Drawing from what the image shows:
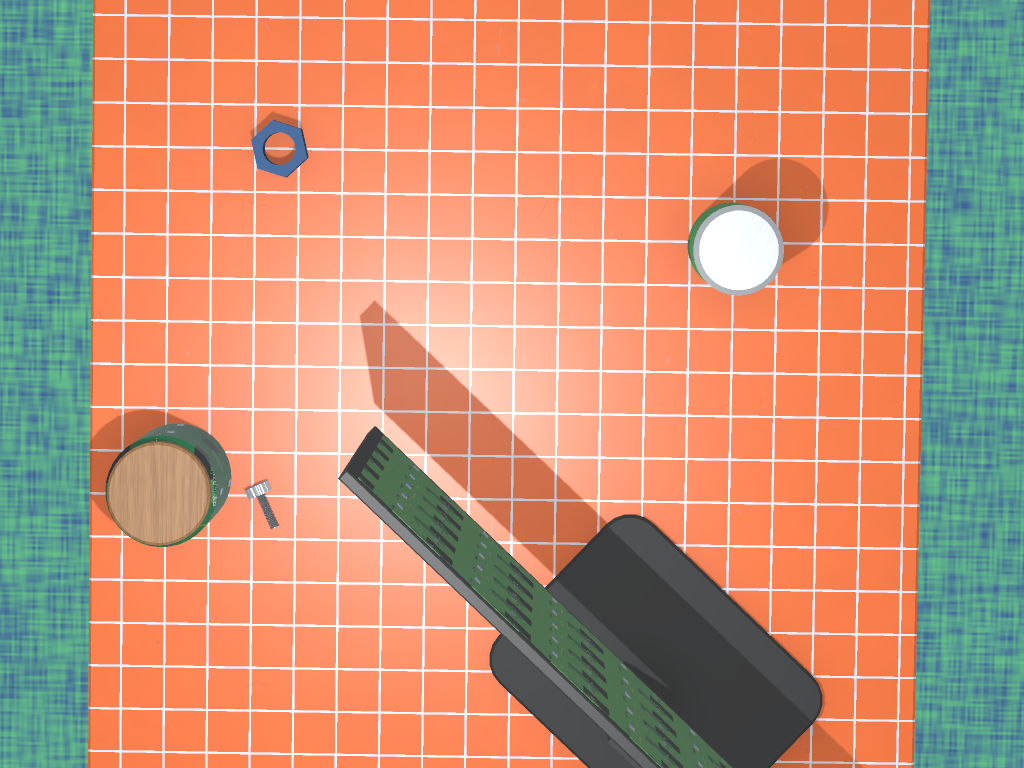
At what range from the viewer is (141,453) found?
2.629 metres

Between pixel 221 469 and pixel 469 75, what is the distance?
0.354 m

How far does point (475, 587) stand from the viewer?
2.292 meters

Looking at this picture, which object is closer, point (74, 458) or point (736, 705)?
point (736, 705)

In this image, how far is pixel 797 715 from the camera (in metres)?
2.771

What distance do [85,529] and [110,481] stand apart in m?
1.066

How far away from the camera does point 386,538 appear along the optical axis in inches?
109.27

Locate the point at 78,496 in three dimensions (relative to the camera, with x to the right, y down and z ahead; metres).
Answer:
(-0.441, 0.114, 3.683)

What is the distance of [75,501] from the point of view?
12.084ft

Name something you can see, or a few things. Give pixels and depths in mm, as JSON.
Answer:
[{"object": "monitor", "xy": [626, 614], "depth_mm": 2767}, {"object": "jar", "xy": [168, 485], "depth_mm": 2631}]

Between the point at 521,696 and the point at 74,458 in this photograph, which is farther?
the point at 74,458

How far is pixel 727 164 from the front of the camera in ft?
9.035

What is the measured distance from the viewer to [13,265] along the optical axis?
3.668 meters

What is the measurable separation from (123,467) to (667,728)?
1.464 ft

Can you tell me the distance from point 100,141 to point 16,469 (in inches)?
38.64

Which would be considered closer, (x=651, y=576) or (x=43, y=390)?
(x=651, y=576)

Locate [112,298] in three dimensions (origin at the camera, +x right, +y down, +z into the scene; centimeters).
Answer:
(-30.5, -6.5, 276.6)

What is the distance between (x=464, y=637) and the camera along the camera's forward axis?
278.0 cm
